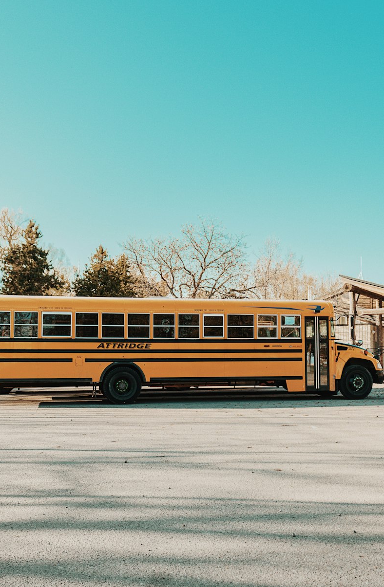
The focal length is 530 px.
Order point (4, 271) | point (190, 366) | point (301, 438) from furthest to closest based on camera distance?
1. point (4, 271)
2. point (190, 366)
3. point (301, 438)

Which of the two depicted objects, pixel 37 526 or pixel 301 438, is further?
pixel 301 438

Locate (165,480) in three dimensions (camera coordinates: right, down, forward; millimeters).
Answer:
(-276, 1989, 5552)

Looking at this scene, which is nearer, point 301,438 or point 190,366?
point 301,438

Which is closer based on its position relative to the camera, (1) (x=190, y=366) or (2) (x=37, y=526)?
(2) (x=37, y=526)

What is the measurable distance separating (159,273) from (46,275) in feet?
31.0

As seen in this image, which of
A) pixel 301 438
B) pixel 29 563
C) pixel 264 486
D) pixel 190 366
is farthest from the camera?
pixel 190 366

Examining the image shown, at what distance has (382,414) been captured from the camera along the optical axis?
1199 centimetres

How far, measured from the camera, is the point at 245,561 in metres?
3.39

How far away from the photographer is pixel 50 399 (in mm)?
15619

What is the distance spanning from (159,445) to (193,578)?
4.70 metres

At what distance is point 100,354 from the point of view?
14.1m

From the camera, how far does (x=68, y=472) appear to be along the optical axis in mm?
5904

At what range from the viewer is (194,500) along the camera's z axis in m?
4.82

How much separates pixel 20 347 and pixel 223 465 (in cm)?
891

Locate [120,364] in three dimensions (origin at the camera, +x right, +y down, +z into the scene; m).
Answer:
(-1.93, 1.91, 14.19)

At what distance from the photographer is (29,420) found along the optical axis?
10.8m

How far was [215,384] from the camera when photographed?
594 inches

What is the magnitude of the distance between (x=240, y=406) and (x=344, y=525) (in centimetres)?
968

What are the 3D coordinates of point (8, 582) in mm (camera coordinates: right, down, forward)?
(-1079, 1705, 3023)

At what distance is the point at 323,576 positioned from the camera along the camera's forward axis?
10.4 feet

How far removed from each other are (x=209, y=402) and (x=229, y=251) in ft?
86.2

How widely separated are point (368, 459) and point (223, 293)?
33276 mm
